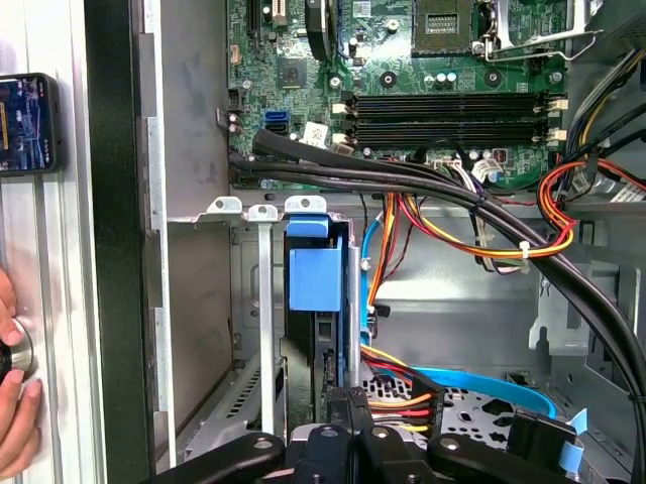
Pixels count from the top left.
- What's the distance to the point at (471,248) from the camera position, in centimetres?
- ~22.2 centimetres
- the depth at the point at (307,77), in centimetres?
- ~29.7 centimetres
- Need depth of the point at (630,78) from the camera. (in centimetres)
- ~28.5 centimetres
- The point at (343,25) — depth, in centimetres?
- ~29.2 centimetres
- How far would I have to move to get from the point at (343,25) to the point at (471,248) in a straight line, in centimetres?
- ~19.1 centimetres
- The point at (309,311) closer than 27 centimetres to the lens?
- yes
